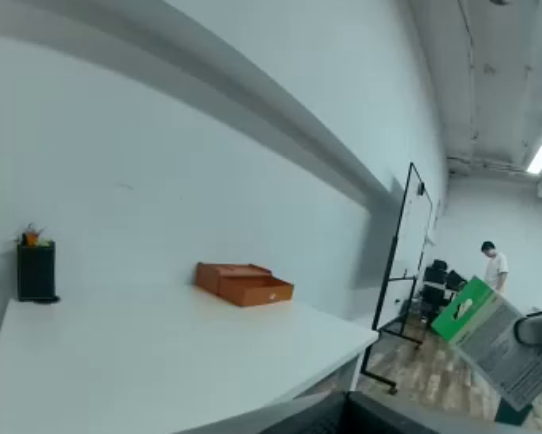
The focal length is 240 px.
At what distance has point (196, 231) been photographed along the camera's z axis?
3.024ft

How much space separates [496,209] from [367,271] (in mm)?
4183

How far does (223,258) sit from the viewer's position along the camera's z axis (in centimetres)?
101.6

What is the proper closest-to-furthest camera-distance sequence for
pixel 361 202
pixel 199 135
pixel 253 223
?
pixel 199 135 → pixel 253 223 → pixel 361 202

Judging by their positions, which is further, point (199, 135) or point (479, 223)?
point (479, 223)

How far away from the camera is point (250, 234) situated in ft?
3.635

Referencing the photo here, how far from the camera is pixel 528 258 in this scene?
3.086 metres

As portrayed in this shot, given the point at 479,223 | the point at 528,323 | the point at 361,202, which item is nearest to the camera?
the point at 528,323

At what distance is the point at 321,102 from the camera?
106.9 centimetres

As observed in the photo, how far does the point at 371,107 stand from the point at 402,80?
75.1 centimetres

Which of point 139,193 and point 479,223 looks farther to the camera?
point 479,223

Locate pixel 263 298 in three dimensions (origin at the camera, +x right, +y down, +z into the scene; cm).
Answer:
(-3.5, 26.8, 79.0)

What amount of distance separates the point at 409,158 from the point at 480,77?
5.497 ft

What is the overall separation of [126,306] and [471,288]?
74.4 cm

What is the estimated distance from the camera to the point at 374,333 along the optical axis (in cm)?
63.1

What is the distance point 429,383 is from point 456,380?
43.7cm

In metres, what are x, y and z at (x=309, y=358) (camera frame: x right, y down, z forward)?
(0.069, 0.299, 0.450)

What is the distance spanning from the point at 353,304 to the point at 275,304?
154.2 centimetres

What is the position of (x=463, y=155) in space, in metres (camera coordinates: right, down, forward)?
(3.628, -1.464, 3.833)

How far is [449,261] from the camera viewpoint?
164.23 inches

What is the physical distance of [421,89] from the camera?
7.378 ft

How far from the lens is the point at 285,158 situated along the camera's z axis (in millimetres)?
1205

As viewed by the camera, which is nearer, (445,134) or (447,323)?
(447,323)
